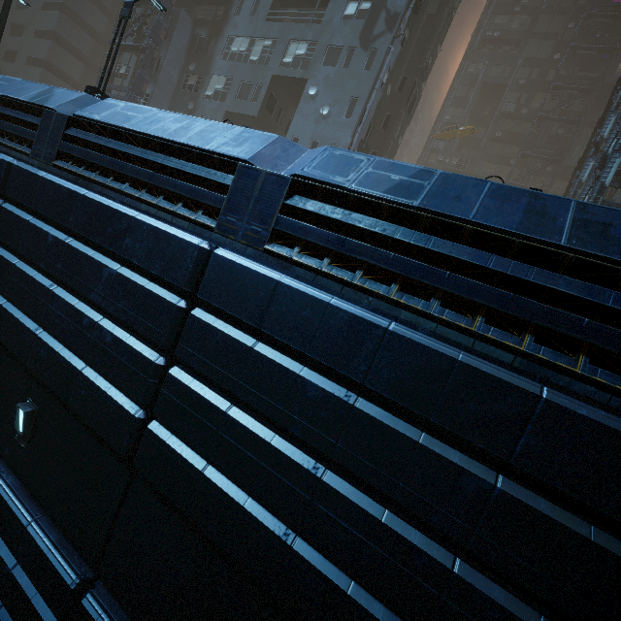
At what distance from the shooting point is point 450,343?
354cm

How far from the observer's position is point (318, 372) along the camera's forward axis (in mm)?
3879

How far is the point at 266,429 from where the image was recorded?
13.1 feet

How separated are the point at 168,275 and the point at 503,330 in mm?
4580

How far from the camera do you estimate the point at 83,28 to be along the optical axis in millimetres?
35594

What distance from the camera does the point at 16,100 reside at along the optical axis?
26.0 ft

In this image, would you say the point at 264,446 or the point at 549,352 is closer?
the point at 549,352

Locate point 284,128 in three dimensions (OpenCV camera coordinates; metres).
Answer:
(-2.06, -14.55, 24.83)

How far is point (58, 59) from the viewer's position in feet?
111

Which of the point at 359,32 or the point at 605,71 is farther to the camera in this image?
the point at 605,71

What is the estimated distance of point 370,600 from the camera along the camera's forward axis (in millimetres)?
3346

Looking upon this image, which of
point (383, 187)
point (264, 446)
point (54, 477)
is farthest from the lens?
point (54, 477)

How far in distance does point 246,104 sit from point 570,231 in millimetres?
24611

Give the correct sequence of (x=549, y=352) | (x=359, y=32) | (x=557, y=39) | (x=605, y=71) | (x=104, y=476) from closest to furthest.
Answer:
(x=549, y=352) < (x=104, y=476) < (x=359, y=32) < (x=605, y=71) < (x=557, y=39)

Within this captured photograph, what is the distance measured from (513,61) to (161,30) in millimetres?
40130

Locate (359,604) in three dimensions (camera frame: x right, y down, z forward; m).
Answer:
(0.53, 3.15, 3.33)

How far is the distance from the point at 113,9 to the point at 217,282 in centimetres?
5163

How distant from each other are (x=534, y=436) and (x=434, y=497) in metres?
1.12

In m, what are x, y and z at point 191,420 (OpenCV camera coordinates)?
(-1.67, 1.55, 4.37)

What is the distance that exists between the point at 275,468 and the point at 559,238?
164 inches

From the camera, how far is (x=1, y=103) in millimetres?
8242

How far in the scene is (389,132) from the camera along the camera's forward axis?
24219 millimetres

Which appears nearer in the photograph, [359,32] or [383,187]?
[383,187]
